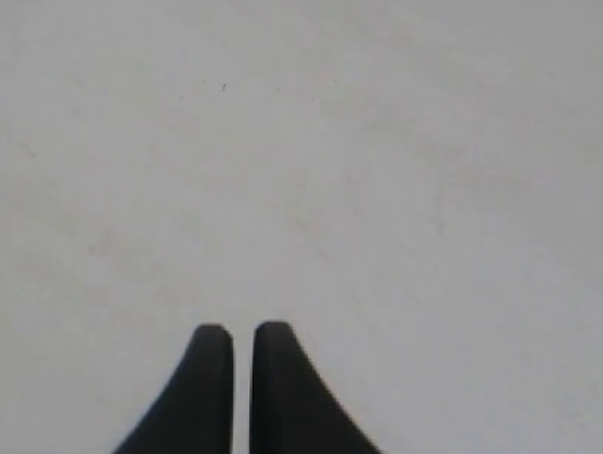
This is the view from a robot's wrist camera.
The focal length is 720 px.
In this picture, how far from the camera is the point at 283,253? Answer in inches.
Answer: It's roughly 10.8 in from the lens.
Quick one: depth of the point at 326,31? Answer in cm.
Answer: 28.6 cm or so.
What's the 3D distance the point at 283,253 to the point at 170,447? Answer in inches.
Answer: approx 7.6 in
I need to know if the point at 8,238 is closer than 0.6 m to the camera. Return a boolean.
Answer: True
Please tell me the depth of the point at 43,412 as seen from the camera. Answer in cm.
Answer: That's 26.6 cm.
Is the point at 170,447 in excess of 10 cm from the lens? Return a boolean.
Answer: False
